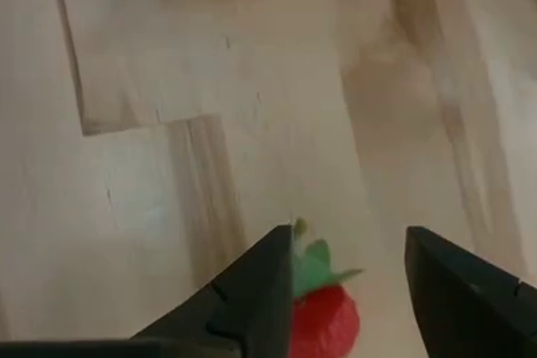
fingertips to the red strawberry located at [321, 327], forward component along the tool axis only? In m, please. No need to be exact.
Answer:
0.02 m.
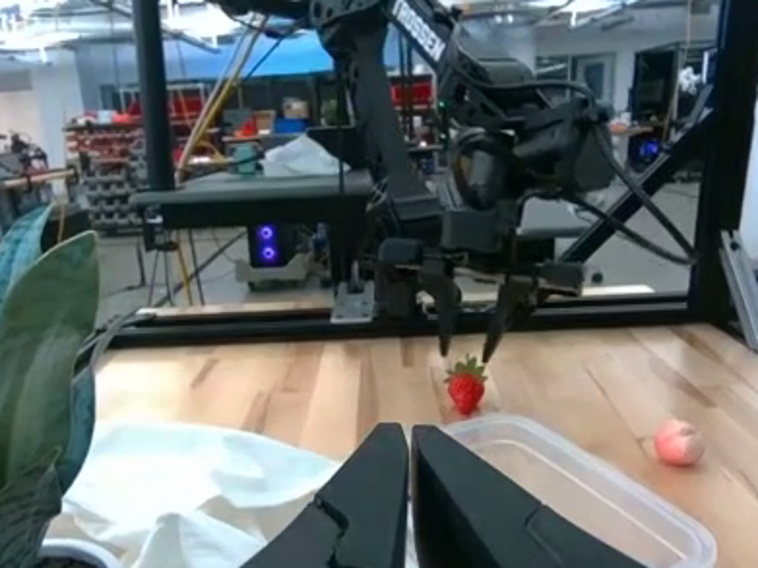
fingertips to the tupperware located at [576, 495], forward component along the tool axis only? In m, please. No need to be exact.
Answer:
0.23 m.
